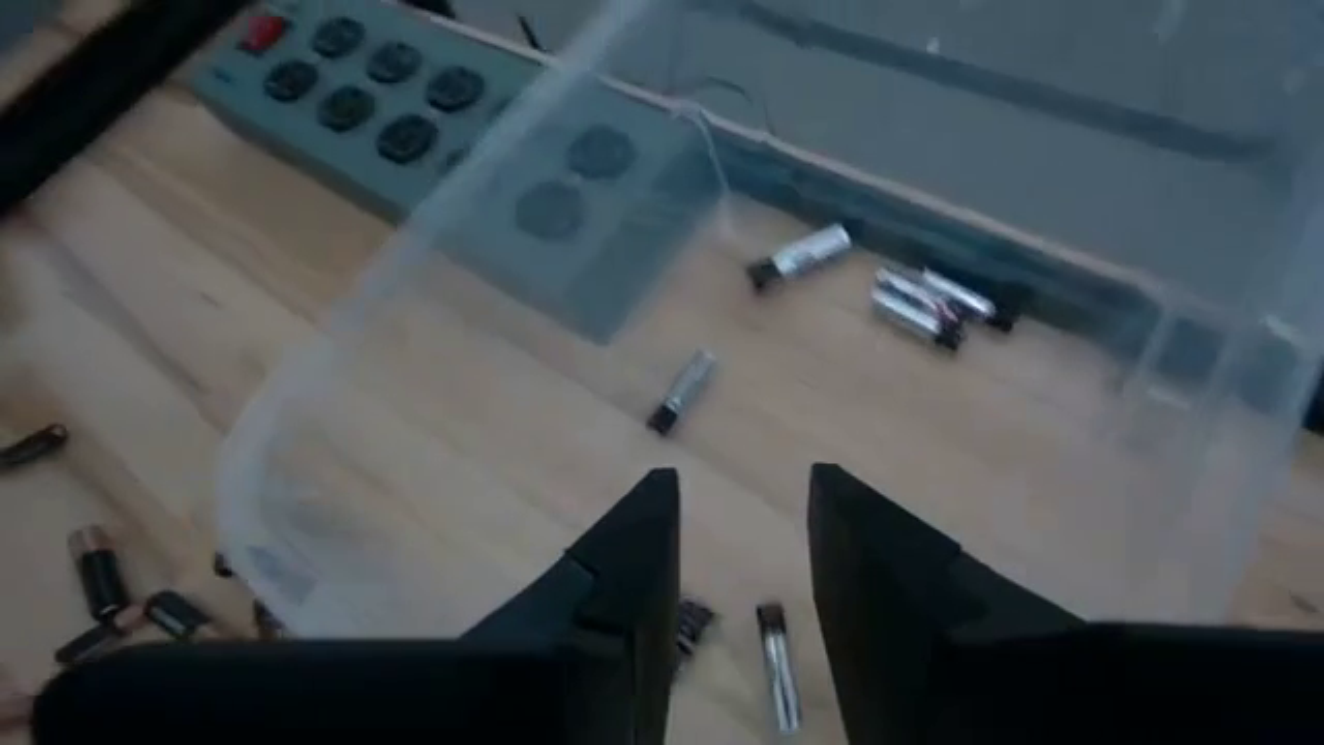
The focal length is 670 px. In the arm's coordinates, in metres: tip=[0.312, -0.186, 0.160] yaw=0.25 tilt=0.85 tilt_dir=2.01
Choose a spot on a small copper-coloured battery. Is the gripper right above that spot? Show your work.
Small copper-coloured battery: pixel (89, 541)
Going straight down, the gripper lands at: (789, 614)
Offset right in the picture ≈ -0.329 m
Offset up in the picture ≈ 0.041 m
Picture right, in the arm's axes = (cos(yaw), sin(yaw)) = (cos(0.25), sin(0.25)) = (0.969, 0.247)
Picture up, in the arm's axes = (-sin(yaw), cos(yaw)) = (-0.247, 0.969)
Move = offset right · picture right + offset up · picture up = -0.329 · (0.969, 0.247) + 0.041 · (-0.247, 0.969) = (-0.329, -0.042) m
Goal = tip + move = (0.312, -0.186) + (-0.329, -0.042) = (-0.017, -0.228) m
Distance to move = √((-0.329)² + (-0.042)²) = 0.332 m
Lined up (within 0.02 m)? 0.332 ≥ 0.02, so no
